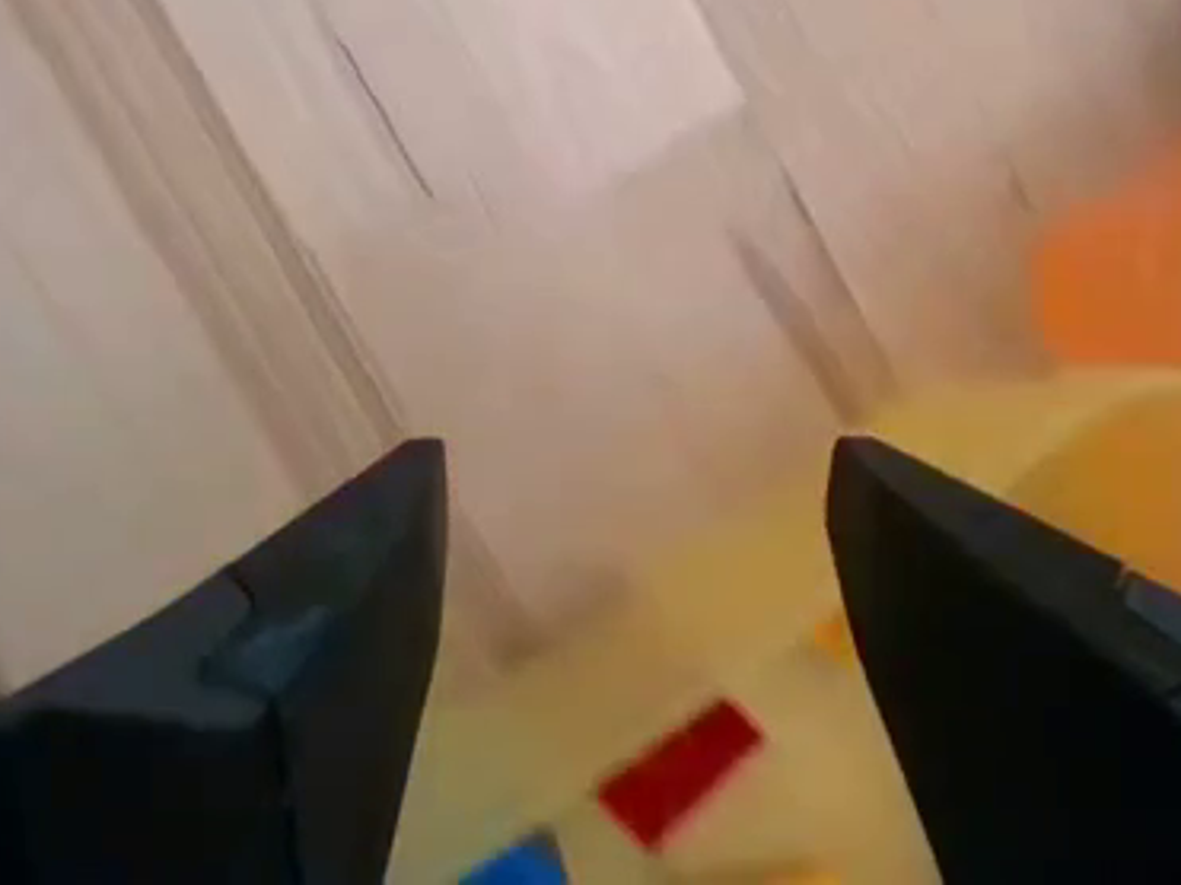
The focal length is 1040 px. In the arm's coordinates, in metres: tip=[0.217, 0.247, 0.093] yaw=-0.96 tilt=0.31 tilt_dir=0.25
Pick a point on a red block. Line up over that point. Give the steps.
Red block: pixel (679, 765)
Spot straight below the gripper: (552, 370)
Gap right in the image ≈ 0.022 m
Gap up in the image ≈ -0.074 m
Image right, in the arm's axes = (cos(yaw), sin(yaw)) = (cos(-0.96), sin(-0.96)) = (0.574, -0.819)
Image up, in the arm's axes = (-sin(yaw), cos(yaw)) = (0.819, 0.574)
Move = gap right · image right + gap up · image up = 0.022 · (0.574, -0.819) + (-0.074) · (0.819, 0.574) = (-0.048, -0.060) m
New position = tip + move = (0.217, 0.247) + (-0.048, -0.060) = (0.169, 0.187) m
Distance to move = √((-0.048)² + (-0.060)²) = 0.077 m
Already lined up (within 0.02 m)? 0.077 ≥ 0.02, so no
